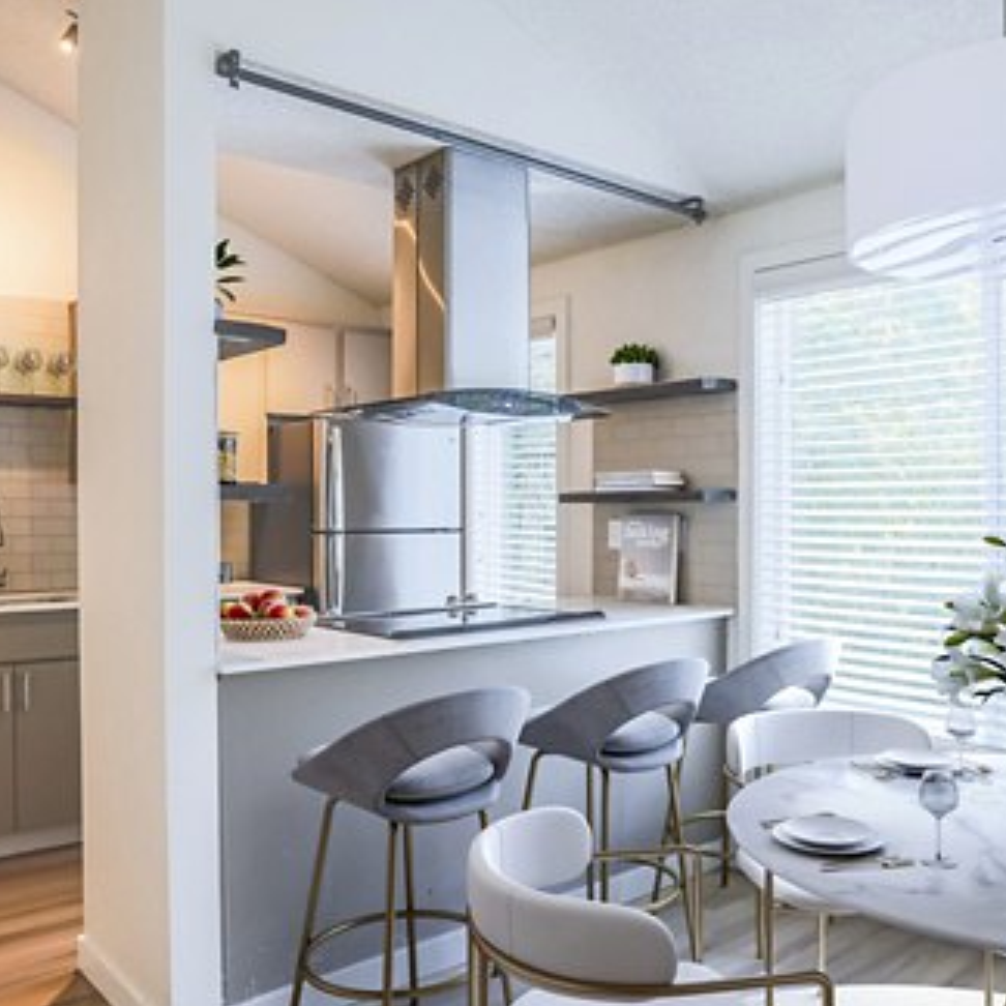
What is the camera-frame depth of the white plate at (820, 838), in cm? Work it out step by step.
Edges: (771, 836), (879, 836)
Real size across the line of sight ≈ 19.3 cm
Apparent size = 879 − 771 = 108 px
Focal length ≈ 1040 px
Distance from the camera = focal length × real size / apparent size = 1040 × 19.3 / 108 = 185.9 cm
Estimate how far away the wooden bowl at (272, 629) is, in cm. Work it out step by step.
Edges: (219, 626), (314, 625)
Real size across the line of sight ≈ 27.2 cm
Apparent size = √((314 − 219)² + (626 − 625)²) = 95 px
Distance from the camera = focal length × real size / apparent size = 1040 × 27.2 / 95 = 297.8 cm
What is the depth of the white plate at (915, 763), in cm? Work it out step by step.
Edges: (874, 763), (955, 763)
Real size across the line of sight ≈ 18.3 cm
Apparent size = 955 − 874 = 81 px
Distance from the camera = focal length × real size / apparent size = 1040 × 18.3 / 81 = 235.0 cm
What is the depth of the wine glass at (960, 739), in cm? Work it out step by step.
Edges: (960, 697), (960, 774)
Real size across the line of sight ≈ 16.1 cm
Apparent size = 774 − 697 = 77 px
Distance from the camera = focal length × real size / apparent size = 1040 × 16.1 / 77 = 217.5 cm
